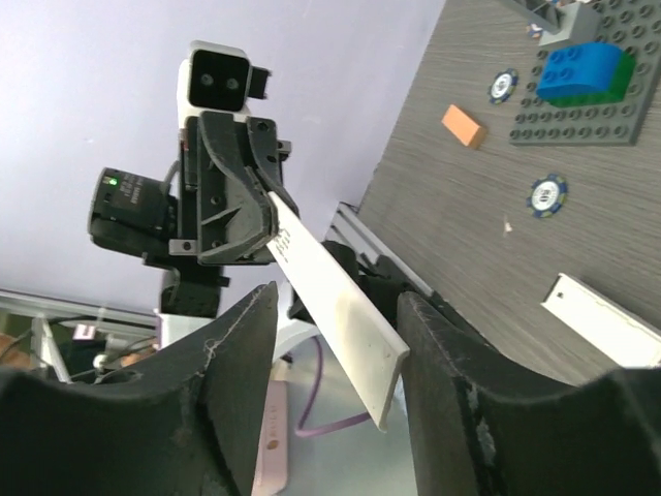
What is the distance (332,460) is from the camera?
611 mm

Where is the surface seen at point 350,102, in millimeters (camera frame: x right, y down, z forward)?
(34, -241, 741)

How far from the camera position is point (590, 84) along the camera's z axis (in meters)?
0.325

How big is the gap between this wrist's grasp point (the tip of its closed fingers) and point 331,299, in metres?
0.013

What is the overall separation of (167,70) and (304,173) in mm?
257

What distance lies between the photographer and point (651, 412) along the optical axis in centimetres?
3.3

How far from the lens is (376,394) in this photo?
4.92 inches

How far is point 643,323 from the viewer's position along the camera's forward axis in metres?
0.277

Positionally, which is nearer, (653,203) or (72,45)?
(653,203)

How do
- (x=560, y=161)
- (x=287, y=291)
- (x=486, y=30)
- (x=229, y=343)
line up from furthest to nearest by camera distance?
(x=486, y=30)
(x=287, y=291)
(x=560, y=161)
(x=229, y=343)

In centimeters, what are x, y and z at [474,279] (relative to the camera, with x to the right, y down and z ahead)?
(14.6, 3.2, 44.7)

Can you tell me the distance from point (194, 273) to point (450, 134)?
346 millimetres

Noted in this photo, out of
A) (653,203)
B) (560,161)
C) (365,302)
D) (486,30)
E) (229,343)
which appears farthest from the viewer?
(486,30)

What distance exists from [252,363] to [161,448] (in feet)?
0.185

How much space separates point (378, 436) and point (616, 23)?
477mm

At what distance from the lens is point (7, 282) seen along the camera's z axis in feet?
2.292

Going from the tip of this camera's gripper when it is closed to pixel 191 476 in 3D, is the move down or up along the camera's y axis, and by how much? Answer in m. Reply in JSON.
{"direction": "down", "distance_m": 0.018}

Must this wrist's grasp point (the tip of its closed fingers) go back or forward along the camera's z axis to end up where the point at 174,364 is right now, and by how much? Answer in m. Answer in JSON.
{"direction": "back", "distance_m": 0.065}

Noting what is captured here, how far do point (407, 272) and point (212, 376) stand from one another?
0.495 meters

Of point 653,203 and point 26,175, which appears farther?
point 26,175

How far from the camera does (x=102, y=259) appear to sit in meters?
0.723

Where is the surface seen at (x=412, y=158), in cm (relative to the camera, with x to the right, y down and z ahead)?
(11.4, -12.4, 61.7)

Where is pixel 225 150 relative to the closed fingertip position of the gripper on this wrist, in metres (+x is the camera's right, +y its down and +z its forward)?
(-0.067, -0.079, 0.133)

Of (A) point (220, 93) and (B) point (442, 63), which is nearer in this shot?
(A) point (220, 93)

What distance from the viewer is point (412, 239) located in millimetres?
571

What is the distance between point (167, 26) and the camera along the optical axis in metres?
0.627

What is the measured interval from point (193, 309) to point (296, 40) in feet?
1.507
